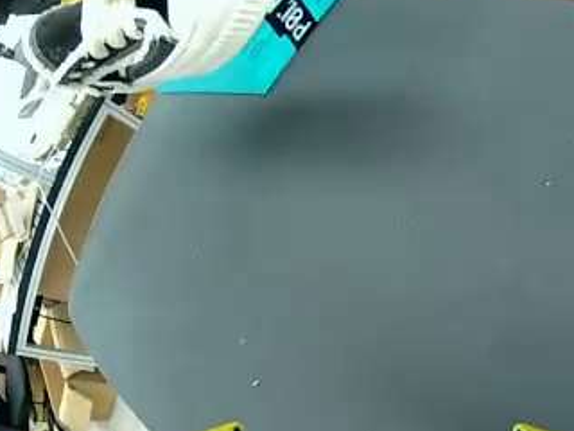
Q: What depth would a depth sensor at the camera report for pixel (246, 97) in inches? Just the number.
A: 21
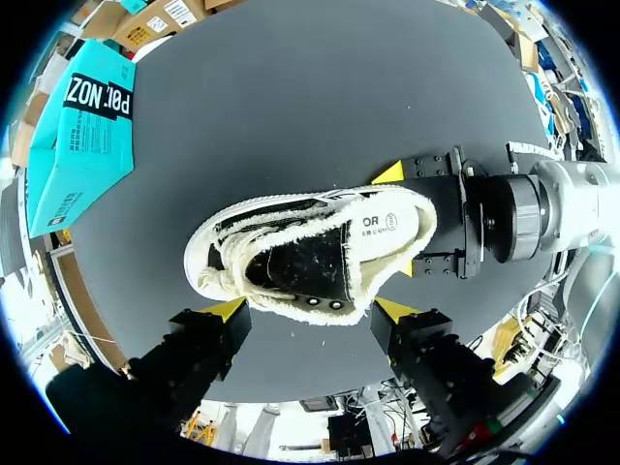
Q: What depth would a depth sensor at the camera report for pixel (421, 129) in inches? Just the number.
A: 8
